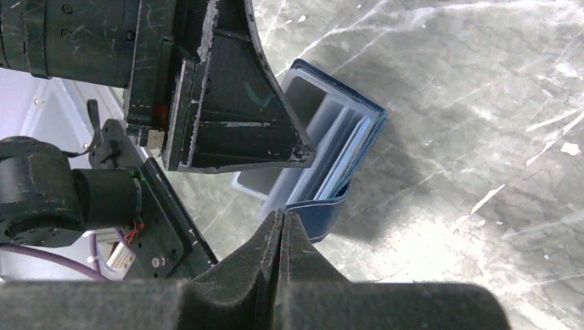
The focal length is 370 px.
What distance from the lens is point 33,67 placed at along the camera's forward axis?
152 millimetres

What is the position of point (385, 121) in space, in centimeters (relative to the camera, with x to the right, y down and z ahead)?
(6.5, -3.0, 25.3)

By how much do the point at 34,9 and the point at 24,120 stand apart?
1.826ft

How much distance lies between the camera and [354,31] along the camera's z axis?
27.0cm

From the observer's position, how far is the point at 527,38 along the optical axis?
20.8 cm

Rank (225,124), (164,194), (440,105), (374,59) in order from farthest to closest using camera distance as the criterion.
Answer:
(164,194) > (374,59) > (440,105) > (225,124)

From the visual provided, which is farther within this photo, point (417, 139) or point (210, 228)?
point (210, 228)

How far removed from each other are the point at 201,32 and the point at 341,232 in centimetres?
17.6

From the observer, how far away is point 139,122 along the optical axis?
16.0 centimetres

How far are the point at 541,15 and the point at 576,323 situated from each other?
169mm

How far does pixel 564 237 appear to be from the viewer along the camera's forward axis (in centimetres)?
19.4

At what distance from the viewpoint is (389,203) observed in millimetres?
250

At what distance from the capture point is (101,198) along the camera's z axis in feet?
1.162

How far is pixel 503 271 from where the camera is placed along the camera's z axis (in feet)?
0.687

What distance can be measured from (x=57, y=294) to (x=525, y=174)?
9.10 inches

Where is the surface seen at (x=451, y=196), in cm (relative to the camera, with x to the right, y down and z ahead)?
(10.0, 2.0, 22.8)

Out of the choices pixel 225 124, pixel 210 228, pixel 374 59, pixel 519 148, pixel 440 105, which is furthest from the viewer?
pixel 210 228

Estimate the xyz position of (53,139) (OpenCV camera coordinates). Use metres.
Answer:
(-0.344, -0.036, 0.532)

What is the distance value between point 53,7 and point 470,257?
24.4cm

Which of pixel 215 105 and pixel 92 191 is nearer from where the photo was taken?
pixel 215 105

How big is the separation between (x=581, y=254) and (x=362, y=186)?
0.130 metres

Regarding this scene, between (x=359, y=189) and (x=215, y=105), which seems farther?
(x=359, y=189)

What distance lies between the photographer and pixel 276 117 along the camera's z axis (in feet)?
0.610
